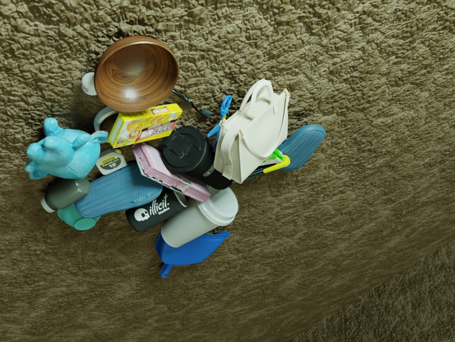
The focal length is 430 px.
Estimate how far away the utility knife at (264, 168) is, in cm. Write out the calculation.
Opposite edges: (246, 178), (289, 157)
Physical span across the line of sight ≈ 12.3 cm
Apparent span = sqrt((289 - 246)^2 + (178 - 157)^2) = 48 px
Distance = focal length * physical span / apparent span = 430 * 12.3 / 48 = 110.2 cm
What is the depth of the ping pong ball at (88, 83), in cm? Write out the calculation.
Opposite edges: (88, 72), (91, 95)
Physical span across the line of sight ≈ 4.1 cm
Apparent span = sqrt((91 - 88)^2 + (95 - 72)^2) = 23 px
Distance = focal length * physical span / apparent span = 430 * 4.1 / 23 = 76.7 cm
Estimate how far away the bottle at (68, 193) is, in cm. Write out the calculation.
Opposite edges: (41, 205), (88, 180)
Physical span across the line of sight ≈ 12.0 cm
Apparent span = sqrt((88 - 41)^2 + (205 - 180)^2) = 53 px
Distance = focal length * physical span / apparent span = 430 * 12.0 / 53 = 97.4 cm
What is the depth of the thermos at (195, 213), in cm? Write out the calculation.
Opposite edges: (165, 242), (234, 194)
Physical span across the line of sight ≈ 23.0 cm
Apparent span = sqrt((234 - 165)^2 + (242 - 194)^2) = 84 px
Distance = focal length * physical span / apparent span = 430 * 23.0 / 84 = 117.7 cm
